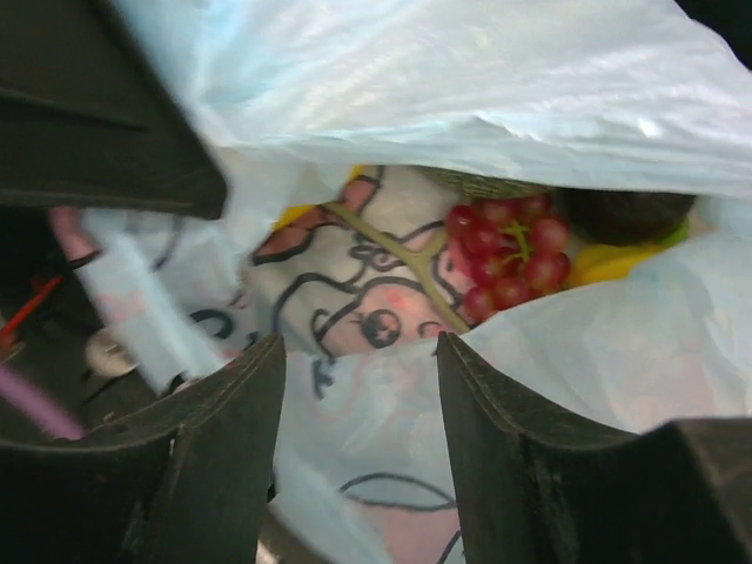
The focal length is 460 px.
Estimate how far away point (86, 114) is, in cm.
10.5
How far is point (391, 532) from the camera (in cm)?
24.1
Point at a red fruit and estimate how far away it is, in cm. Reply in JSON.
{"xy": [461, 216], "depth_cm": 25.9}
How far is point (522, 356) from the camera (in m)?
0.240
